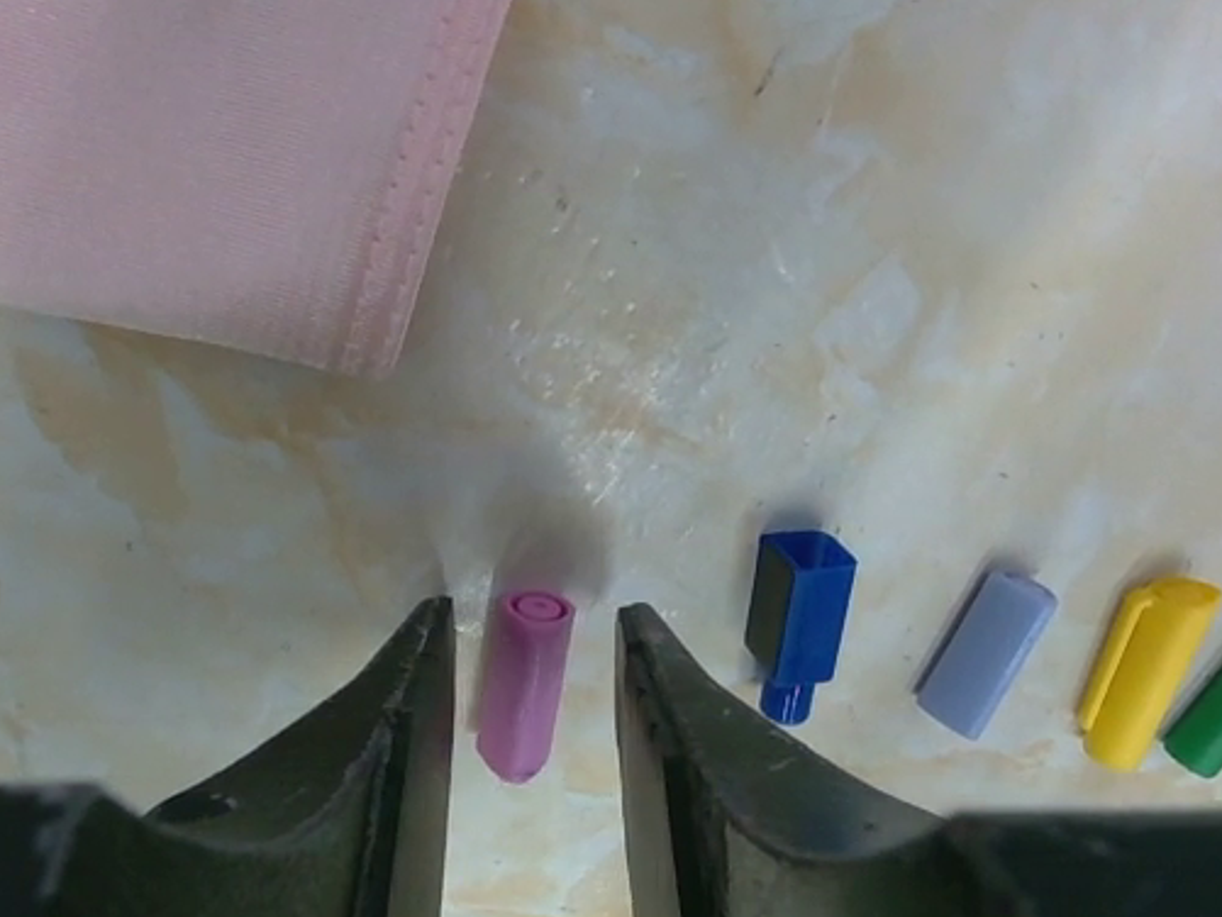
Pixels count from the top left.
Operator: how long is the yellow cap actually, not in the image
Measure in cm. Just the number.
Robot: 4.1
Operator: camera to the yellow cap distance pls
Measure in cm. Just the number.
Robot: 17.9
